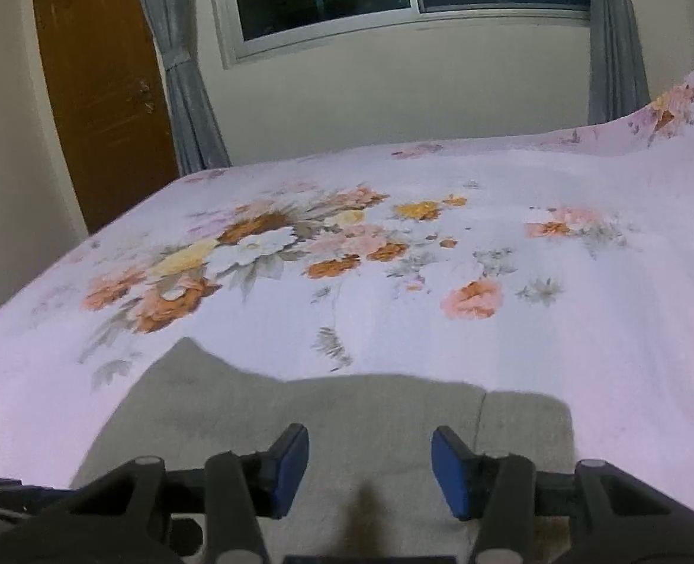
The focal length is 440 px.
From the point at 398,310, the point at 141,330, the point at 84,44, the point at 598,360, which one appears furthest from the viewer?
the point at 84,44

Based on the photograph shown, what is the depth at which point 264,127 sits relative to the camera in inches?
76.49

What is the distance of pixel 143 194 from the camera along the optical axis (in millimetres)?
2211

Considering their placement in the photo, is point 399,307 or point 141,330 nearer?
point 399,307

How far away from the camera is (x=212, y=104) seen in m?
1.936

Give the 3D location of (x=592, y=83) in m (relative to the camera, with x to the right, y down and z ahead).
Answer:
(0.997, -0.862, 1.509)

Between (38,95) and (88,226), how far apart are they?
3.027ft

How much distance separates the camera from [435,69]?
168.1 cm

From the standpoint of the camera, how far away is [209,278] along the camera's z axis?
0.554m

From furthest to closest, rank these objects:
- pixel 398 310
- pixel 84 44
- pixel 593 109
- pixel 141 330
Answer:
pixel 84 44 > pixel 593 109 > pixel 141 330 > pixel 398 310

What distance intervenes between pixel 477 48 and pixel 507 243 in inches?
59.33

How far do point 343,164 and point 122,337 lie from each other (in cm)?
71.3

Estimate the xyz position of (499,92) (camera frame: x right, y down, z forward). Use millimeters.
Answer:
(619, -809, 1657)

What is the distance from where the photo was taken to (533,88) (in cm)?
161.6

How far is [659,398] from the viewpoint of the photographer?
23.7cm

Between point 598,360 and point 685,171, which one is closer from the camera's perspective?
point 598,360

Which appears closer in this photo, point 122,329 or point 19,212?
point 122,329

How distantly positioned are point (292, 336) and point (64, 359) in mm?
304

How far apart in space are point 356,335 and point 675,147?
634 millimetres

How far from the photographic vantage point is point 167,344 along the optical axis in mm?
432

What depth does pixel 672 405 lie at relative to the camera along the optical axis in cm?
22.9

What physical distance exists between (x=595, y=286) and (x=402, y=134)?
5.221ft

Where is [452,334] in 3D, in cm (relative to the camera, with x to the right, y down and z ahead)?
(8.6, 4.2, 35.6)
